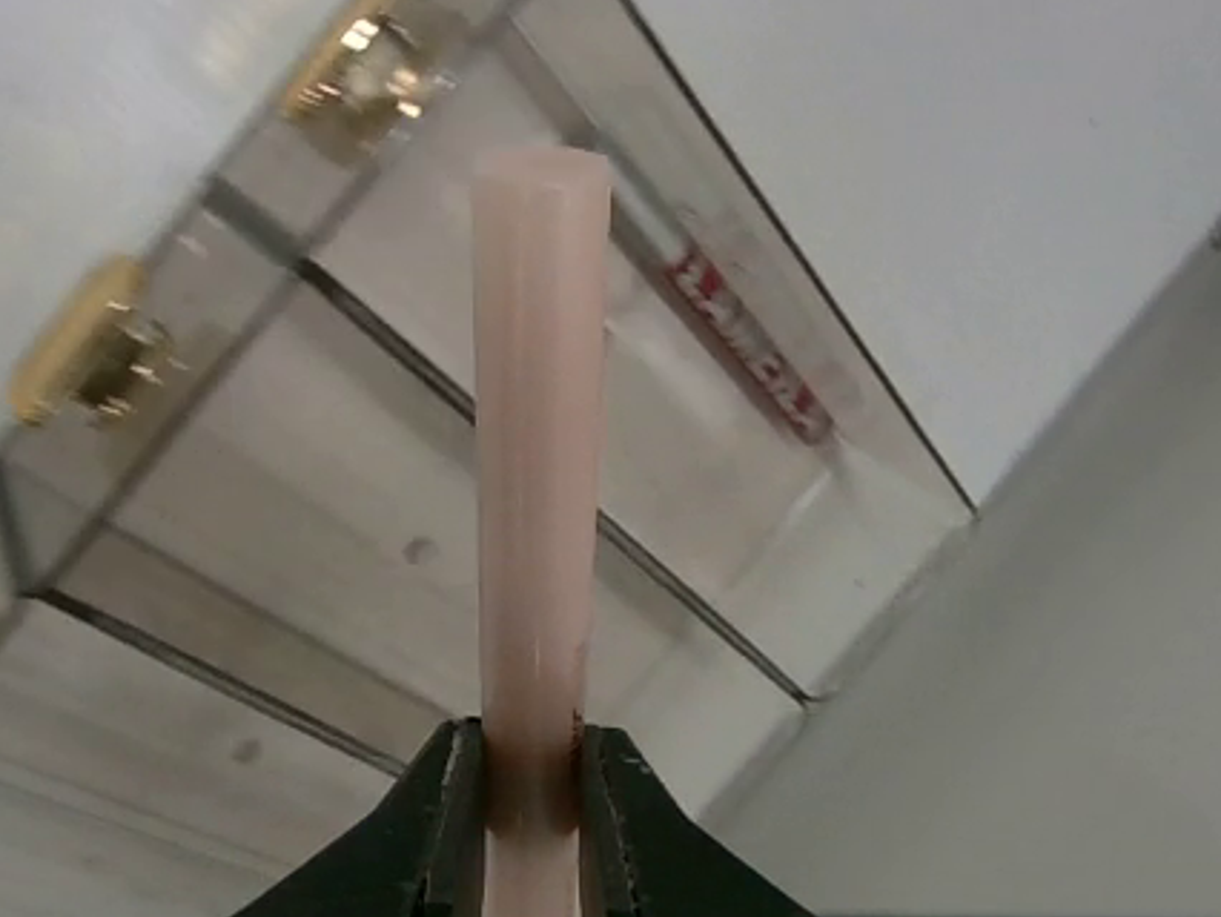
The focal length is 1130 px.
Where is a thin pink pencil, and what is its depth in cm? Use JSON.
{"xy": [543, 199], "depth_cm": 10.0}
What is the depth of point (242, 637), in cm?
30.9
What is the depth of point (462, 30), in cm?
20.1
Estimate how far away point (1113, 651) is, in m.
0.466
